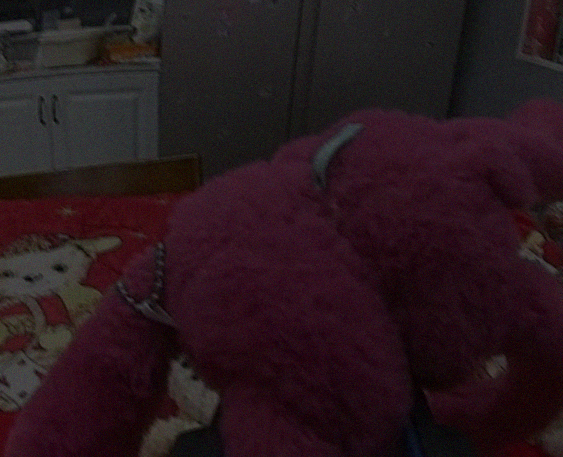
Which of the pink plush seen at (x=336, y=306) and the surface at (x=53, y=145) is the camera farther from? The surface at (x=53, y=145).
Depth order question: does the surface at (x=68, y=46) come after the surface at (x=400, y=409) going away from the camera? Yes.
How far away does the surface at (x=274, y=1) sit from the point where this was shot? About 1.23 m.
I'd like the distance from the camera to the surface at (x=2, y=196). About 0.69 m.
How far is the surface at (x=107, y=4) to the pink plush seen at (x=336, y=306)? About 2.25 m.
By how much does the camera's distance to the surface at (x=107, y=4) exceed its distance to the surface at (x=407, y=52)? About 0.57 m.
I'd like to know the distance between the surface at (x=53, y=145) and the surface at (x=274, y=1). About 1.04 m.
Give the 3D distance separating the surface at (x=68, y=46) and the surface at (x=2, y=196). About 1.21 m.
